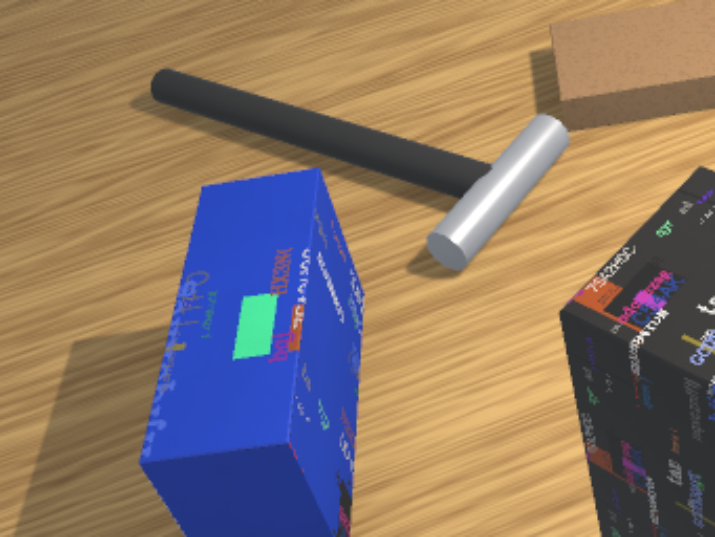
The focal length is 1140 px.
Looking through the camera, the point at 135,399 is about 62 cm away.
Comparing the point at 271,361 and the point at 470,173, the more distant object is the point at 470,173.
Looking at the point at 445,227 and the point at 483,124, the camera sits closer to the point at 445,227.
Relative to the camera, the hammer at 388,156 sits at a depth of 68 cm.
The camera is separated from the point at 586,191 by 64 cm.
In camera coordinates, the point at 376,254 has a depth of 65 cm.
